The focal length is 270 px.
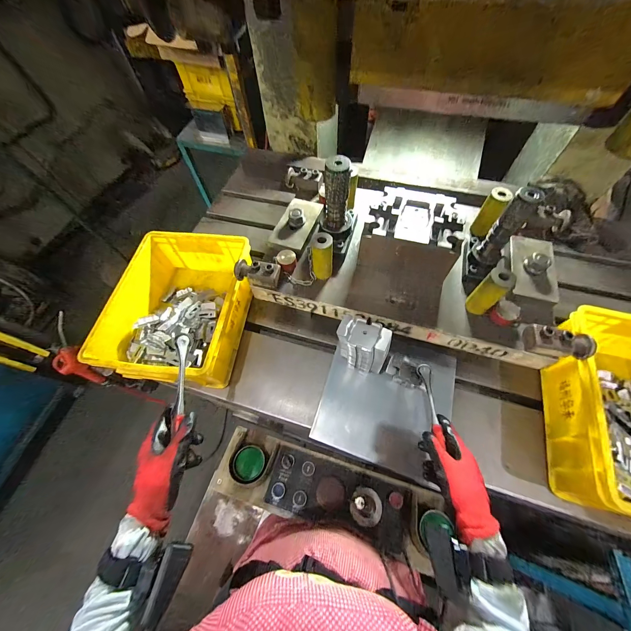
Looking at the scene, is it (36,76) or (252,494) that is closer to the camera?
(252,494)

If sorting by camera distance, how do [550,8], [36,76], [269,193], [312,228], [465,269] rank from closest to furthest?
1. [550,8]
2. [465,269]
3. [312,228]
4. [269,193]
5. [36,76]

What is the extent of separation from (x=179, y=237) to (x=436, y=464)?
718 millimetres

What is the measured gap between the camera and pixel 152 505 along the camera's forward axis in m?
0.345

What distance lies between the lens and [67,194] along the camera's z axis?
1.865m

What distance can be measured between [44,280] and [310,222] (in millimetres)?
2506

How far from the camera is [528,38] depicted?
0.207m

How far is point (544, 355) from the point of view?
465 millimetres

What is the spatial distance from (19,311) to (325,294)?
248.0 centimetres

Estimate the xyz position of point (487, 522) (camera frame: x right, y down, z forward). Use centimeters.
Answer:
(22.4, 26.9, 34.7)

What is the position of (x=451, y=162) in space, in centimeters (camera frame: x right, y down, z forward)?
(54.8, -61.3, 107.2)

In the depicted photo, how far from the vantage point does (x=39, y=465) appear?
145.0cm

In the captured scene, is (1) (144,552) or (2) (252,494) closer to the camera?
(1) (144,552)

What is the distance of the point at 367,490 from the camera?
0.595 meters

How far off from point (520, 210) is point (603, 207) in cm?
164.1

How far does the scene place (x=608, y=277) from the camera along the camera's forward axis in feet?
2.545

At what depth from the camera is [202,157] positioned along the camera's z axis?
1380mm

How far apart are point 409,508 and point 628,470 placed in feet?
1.221

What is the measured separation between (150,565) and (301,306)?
0.441 metres

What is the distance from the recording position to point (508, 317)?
0.473 meters

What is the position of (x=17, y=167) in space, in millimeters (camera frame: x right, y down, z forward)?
(-1653, -824, 1480)

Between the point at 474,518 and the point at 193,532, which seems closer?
the point at 474,518

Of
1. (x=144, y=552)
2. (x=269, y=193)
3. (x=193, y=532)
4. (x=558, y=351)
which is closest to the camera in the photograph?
(x=144, y=552)
